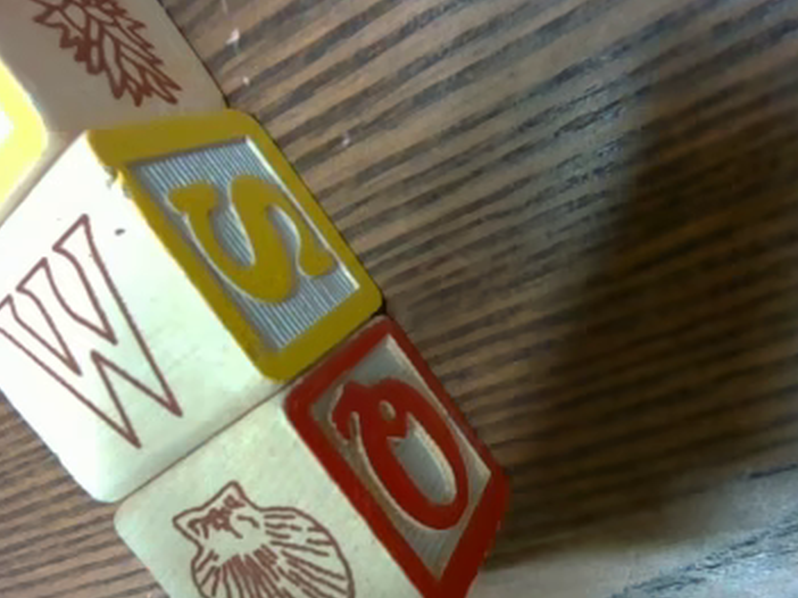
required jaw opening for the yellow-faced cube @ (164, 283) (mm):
30
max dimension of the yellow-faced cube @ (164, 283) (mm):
42
